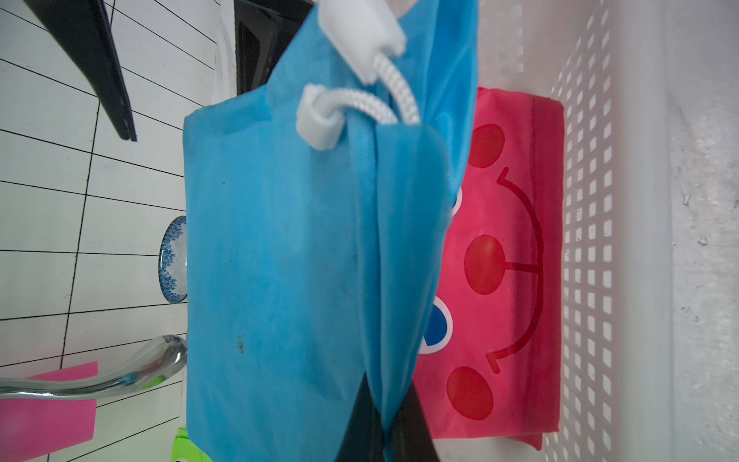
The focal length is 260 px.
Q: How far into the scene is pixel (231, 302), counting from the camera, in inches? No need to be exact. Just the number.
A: 6
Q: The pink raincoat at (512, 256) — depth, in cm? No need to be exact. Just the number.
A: 17
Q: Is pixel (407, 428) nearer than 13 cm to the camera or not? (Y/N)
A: Y.
